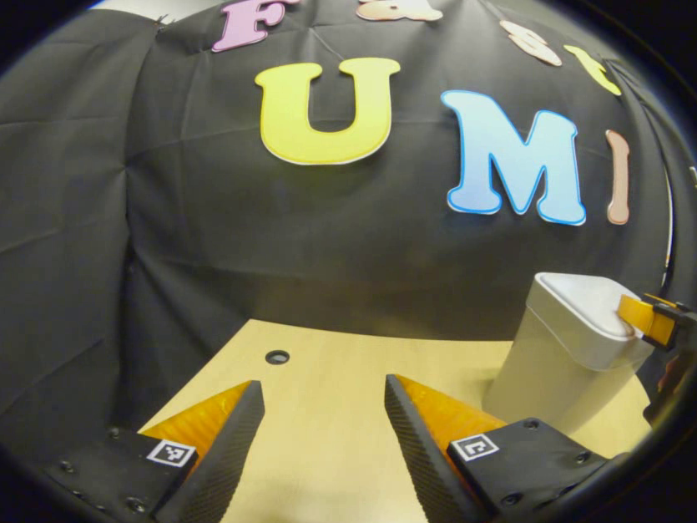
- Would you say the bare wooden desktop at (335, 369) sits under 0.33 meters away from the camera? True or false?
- False.
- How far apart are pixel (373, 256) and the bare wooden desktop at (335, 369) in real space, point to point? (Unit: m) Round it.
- That's roughly 0.32 meters.
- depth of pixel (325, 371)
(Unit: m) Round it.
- 0.56 meters, roughly.
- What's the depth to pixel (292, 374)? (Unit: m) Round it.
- The depth is 0.54 meters.
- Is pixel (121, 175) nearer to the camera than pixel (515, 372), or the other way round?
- Pixel (515, 372) is closer.
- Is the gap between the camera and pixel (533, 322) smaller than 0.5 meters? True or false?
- True.
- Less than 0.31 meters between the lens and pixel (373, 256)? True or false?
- False.
